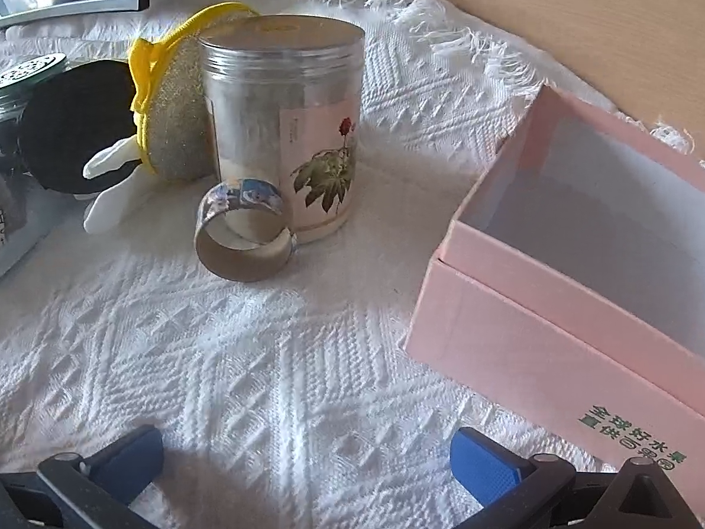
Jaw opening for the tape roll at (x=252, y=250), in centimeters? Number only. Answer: 4.0
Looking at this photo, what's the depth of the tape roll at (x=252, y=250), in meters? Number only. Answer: 0.190
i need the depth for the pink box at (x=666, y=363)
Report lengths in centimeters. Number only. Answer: 10.0
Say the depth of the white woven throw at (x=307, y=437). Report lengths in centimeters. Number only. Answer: 15.2
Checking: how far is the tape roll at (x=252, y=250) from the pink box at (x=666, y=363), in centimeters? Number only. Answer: 16.6
